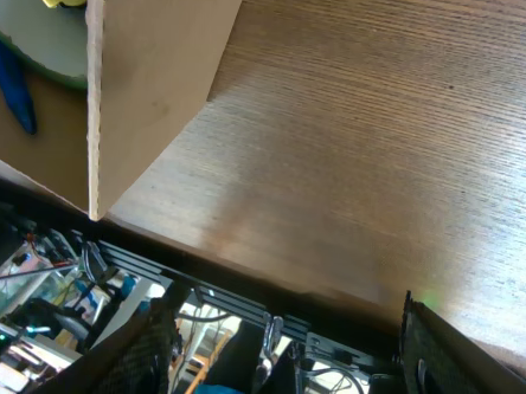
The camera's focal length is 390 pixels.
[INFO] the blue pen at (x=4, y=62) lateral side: Left
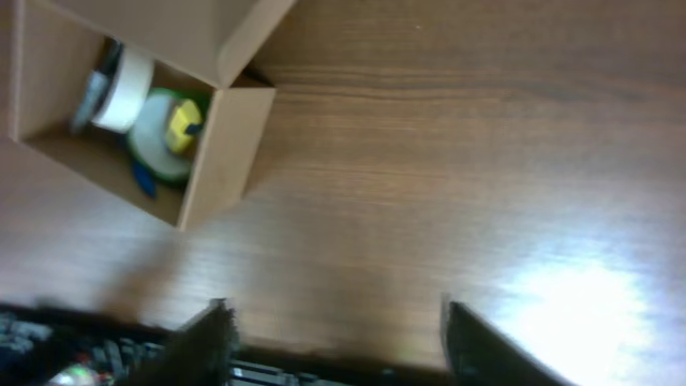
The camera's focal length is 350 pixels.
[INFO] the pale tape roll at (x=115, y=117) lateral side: Left
